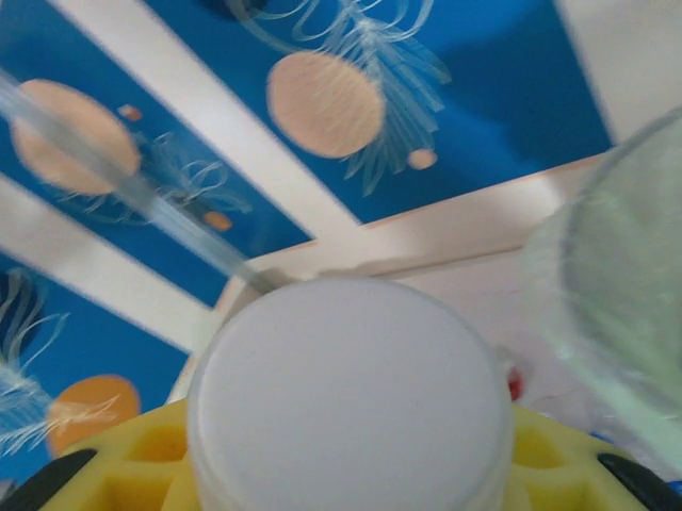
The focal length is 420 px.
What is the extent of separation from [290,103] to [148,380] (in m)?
0.626

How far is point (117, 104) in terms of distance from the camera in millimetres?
717

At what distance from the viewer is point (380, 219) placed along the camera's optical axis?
0.752 metres

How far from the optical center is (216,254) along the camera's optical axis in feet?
3.278

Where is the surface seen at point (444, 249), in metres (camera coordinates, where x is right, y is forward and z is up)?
(0.193, 0.764, 0.011)

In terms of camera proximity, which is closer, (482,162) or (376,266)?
(482,162)

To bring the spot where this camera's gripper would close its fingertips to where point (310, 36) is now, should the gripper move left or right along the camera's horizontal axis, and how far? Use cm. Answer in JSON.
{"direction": "left", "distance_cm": 3.6}

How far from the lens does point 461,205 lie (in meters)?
0.661

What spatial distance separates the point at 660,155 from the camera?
0.296 m

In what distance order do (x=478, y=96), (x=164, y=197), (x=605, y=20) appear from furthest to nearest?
(x=164, y=197)
(x=478, y=96)
(x=605, y=20)

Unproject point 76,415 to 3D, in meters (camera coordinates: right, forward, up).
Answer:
(-0.475, 0.749, -0.290)

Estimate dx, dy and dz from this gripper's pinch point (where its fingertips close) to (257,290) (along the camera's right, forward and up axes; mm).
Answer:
(-212, 987, -56)

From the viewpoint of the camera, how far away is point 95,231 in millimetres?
825

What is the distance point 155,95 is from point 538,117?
1.871 ft

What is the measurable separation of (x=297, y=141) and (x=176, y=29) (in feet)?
0.726

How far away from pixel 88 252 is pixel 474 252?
73.2cm

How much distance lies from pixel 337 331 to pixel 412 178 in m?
0.607

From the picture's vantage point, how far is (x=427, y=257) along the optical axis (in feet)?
2.619

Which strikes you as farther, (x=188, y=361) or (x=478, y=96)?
(x=188, y=361)

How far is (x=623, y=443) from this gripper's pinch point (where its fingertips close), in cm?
44.4

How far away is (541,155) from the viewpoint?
1.777ft

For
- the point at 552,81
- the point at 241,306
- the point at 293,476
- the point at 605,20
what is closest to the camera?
the point at 293,476

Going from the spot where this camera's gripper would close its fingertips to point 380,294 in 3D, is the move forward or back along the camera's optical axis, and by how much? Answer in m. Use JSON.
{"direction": "back", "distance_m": 0.026}

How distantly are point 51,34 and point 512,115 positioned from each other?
68.7 cm

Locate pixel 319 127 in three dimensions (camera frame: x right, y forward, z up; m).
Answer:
(-0.029, 0.619, 0.190)

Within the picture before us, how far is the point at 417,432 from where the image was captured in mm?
53

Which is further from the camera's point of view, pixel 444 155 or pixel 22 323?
pixel 22 323
